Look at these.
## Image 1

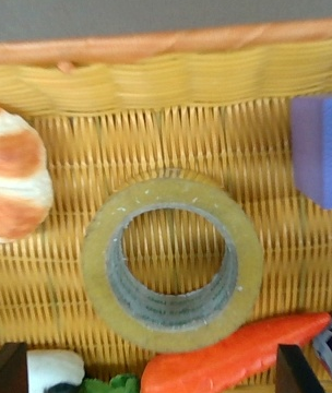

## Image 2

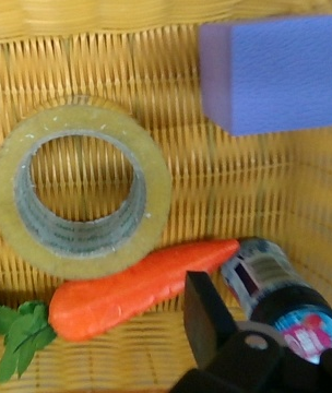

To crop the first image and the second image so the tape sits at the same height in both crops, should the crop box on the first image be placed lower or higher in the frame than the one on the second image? lower
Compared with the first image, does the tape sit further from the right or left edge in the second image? right
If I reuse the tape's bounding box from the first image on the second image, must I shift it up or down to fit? up
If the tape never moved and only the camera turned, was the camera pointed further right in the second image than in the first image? yes
